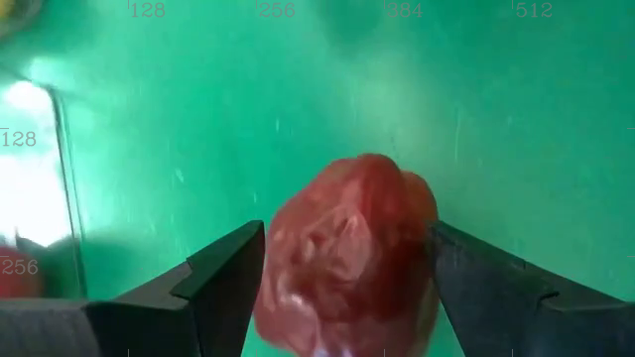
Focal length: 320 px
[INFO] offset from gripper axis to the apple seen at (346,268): 0.1cm to the left, 0.7cm down
